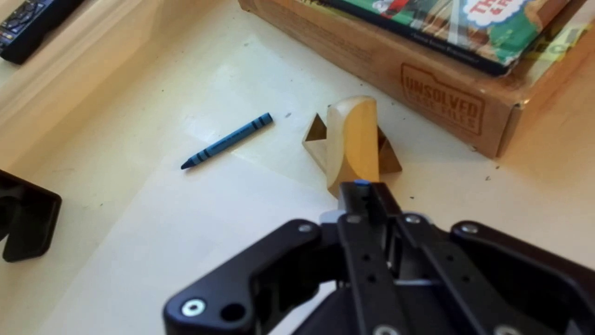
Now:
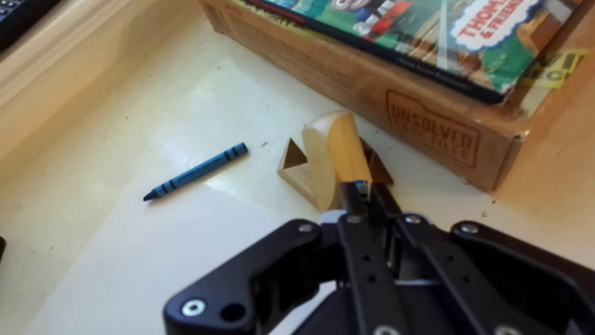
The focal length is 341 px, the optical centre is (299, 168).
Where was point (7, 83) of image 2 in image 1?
[58, 58]
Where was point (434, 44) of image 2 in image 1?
[446, 21]
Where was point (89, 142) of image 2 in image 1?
[129, 113]
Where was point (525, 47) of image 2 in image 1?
[531, 23]
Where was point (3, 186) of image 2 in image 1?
[56, 152]
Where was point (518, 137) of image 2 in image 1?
[517, 105]
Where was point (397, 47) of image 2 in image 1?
[412, 23]
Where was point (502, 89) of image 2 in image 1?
[505, 62]
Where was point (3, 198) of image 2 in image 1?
[56, 162]
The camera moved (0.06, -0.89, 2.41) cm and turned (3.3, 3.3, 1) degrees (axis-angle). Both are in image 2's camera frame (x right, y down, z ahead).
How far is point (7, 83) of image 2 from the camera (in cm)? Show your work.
Match in image 1: (58, 58)
Lens distortion: small
With the camera's turn undone = (58, 58) rotated by (-3.3, -3.3, -1) degrees = (30, 79)
Parallax in x = 30 - 7 = 23 px
Pixels from centre = 30 - 299 = -269 px
Depth = (focal length * move right - pixels from centre * move ahead) / parallax = (341 * 0.06 - (-269) * 2.41) / 23 = (20.46 - (-648.29)) / 23 = 668.75 / 23 = 29.1 cm
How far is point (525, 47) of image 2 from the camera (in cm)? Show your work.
Match in image 1: (531, 23)
Lens distortion: small
With the camera's turn undone = (531, 23) rotated by (-3.3, -3.3, -1) degrees = (496, 47)
Parallax in x = 496 - 525 = -29 px
Pixels from centre = 496 - 299 = 197 px
Depth = (focal length * move right - pixels from centre * move ahead) / parallax = (341 * 0.06 - 197 * 2.41) / (-29) = (20.46 - 474.77) / (-29) = -454.31 / (-29) = 15.7 cm
